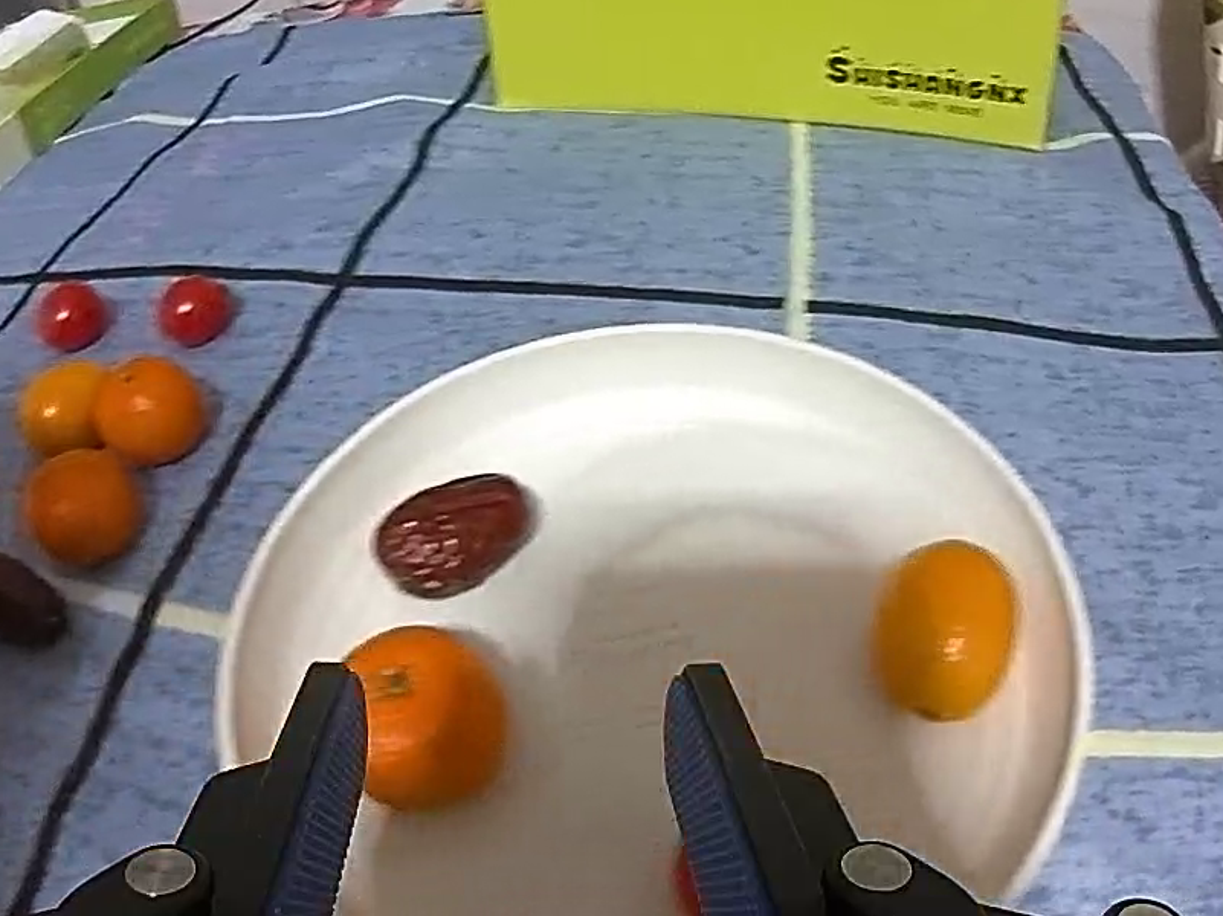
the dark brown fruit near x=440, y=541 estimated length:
40 mm
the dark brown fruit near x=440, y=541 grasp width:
27 mm
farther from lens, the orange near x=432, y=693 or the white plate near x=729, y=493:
the white plate
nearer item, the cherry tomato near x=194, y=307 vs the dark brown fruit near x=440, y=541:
the dark brown fruit
